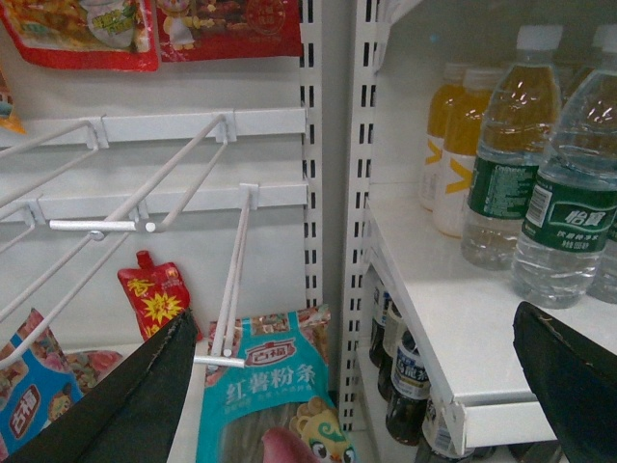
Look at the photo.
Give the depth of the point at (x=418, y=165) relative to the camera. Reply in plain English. That's 54.3 cm.
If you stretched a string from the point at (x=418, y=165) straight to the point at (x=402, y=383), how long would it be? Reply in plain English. It comes to 29.4 cm.
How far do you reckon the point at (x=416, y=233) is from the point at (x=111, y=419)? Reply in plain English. roughly 43.8 cm
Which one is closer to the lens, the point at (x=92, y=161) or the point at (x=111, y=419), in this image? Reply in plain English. Going with the point at (x=111, y=419).
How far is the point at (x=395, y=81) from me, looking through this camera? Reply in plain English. About 48.5 cm from the camera.
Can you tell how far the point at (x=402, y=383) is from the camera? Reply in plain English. 49.1 cm or so.
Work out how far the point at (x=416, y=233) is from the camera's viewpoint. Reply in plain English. About 47.3 cm.
